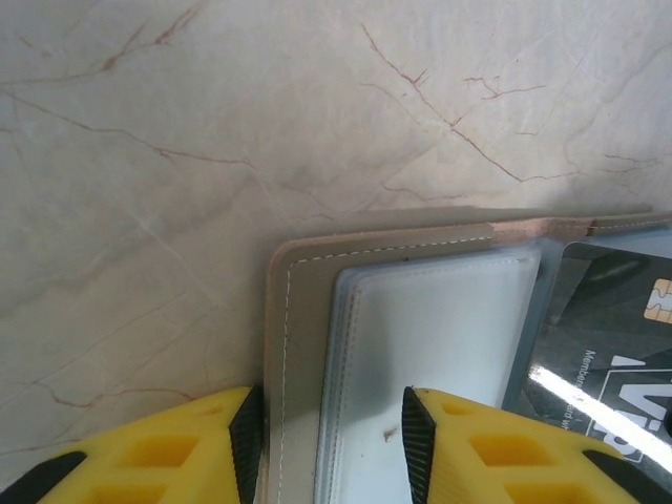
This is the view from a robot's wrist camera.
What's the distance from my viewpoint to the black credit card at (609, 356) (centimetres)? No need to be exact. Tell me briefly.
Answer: The distance from the camera to the black credit card at (609, 356) is 11 centimetres.
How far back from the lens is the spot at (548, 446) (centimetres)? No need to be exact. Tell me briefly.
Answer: In this image, the depth of the spot at (548, 446) is roughly 6 centimetres.
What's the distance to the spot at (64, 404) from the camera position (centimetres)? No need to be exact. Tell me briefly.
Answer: Along the camera's viewing axis, the spot at (64, 404) is 7 centimetres out.
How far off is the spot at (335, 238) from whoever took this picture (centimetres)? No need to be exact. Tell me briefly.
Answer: The spot at (335, 238) sits 9 centimetres from the camera.
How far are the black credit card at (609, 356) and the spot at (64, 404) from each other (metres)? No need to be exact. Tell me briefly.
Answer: Straight-line distance, the black credit card at (609, 356) to the spot at (64, 404): 0.13 metres.
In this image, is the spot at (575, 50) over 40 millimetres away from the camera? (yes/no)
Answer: yes
